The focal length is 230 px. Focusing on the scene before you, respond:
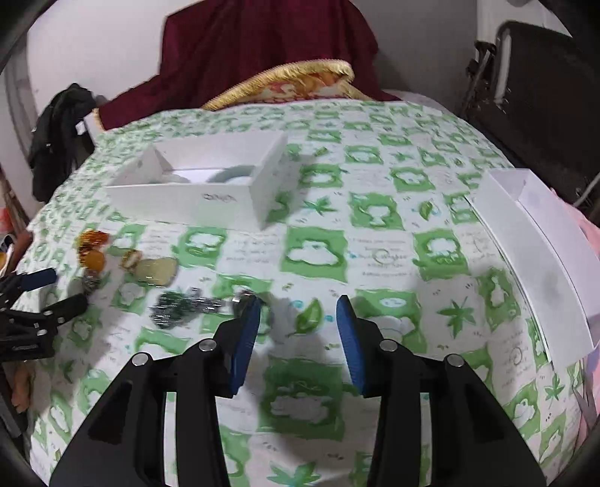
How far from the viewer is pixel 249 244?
170 mm

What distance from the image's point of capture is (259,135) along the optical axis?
20.9 centimetres

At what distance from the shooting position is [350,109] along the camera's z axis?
1.176 feet

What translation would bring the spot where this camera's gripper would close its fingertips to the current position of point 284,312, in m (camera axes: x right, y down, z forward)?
(-0.009, 0.004, 0.003)

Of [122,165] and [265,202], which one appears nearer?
[265,202]

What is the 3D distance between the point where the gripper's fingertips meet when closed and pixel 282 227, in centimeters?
7.2

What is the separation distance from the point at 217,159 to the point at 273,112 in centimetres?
19.4

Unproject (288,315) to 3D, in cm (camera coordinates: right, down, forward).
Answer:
(-0.6, 4.1, 13.1)

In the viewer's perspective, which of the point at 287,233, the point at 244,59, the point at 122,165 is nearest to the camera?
the point at 287,233

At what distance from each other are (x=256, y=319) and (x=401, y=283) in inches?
3.64

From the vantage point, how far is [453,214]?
0.17 meters

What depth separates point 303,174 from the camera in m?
0.23

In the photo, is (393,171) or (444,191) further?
(393,171)

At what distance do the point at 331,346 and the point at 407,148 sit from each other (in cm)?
25.8

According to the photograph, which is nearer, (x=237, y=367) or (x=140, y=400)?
(x=140, y=400)

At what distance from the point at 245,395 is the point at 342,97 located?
524mm

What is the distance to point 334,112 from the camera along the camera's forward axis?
34.8 cm

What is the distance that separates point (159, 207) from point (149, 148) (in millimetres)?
121

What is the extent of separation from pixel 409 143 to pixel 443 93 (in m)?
0.60

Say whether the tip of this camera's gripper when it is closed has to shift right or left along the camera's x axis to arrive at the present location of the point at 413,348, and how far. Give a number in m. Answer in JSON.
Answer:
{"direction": "right", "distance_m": 0.064}

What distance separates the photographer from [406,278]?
139 millimetres

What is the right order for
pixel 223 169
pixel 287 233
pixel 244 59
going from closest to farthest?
pixel 287 233
pixel 223 169
pixel 244 59

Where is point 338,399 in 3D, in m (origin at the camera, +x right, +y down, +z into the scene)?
(0.020, 0.078, 0.096)

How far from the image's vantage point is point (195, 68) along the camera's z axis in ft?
1.16

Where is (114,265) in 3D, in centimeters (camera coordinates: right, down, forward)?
(-17.2, 1.9, 16.5)

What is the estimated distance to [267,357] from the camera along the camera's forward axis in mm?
115

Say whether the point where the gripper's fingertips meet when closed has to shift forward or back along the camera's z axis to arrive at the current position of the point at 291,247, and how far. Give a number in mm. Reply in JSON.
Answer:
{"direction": "forward", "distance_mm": 35}
